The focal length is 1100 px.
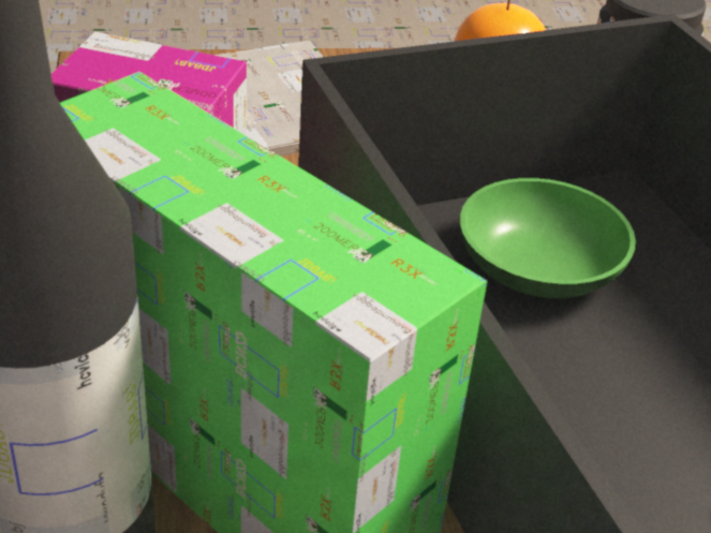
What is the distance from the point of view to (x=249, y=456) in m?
0.467

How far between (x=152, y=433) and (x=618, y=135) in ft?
1.338

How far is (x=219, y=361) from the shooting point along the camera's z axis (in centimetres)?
45.0

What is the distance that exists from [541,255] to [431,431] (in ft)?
0.919

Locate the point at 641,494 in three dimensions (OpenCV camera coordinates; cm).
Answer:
(14.5, 11.6, 55.6)

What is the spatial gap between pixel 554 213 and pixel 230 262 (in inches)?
14.09

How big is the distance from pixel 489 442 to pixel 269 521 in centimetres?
10.3

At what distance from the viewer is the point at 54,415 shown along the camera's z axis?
409mm

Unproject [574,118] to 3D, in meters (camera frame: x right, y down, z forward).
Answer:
(0.148, -0.100, 0.742)

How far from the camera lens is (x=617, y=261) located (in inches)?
26.69

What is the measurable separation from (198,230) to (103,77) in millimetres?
171

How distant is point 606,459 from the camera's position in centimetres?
57.3

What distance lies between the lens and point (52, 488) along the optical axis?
0.433 m

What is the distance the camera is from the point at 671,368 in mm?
631

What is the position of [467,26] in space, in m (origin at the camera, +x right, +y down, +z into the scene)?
(0.085, -0.183, 0.837)

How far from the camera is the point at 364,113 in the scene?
0.677 meters

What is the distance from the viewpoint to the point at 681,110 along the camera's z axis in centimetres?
72.6

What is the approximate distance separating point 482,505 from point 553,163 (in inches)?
12.71
